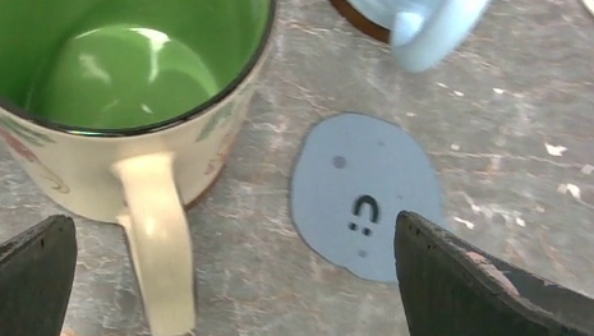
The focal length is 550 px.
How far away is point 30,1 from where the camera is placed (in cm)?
20.2

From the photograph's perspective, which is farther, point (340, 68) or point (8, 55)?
point (340, 68)

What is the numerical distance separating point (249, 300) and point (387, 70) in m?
0.148

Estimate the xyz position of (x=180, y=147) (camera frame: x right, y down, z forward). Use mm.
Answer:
(-35, -6, 164)

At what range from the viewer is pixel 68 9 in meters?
0.229

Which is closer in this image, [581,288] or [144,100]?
[144,100]

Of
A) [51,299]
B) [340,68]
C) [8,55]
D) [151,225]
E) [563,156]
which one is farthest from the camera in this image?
[563,156]

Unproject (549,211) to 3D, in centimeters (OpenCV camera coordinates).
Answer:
(13.8, 2.4, 32.0)

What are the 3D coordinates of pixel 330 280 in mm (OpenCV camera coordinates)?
(15, 55, 272)

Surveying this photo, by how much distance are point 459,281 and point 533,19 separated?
29.4cm

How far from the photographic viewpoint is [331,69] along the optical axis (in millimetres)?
304

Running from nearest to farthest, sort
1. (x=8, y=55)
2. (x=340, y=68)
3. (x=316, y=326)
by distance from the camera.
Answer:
(x=8, y=55), (x=316, y=326), (x=340, y=68)

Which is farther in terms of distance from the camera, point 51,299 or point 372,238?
point 372,238

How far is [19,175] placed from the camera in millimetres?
241

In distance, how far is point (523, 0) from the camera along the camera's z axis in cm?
35.6

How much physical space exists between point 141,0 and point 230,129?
89 millimetres

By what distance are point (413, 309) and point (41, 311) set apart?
8.7cm

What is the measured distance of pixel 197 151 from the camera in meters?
0.177

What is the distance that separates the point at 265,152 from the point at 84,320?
116 mm

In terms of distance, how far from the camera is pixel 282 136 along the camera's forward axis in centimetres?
28.5

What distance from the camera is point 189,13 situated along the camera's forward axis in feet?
0.768

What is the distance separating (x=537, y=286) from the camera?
3.91 inches

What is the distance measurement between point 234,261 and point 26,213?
9.8cm
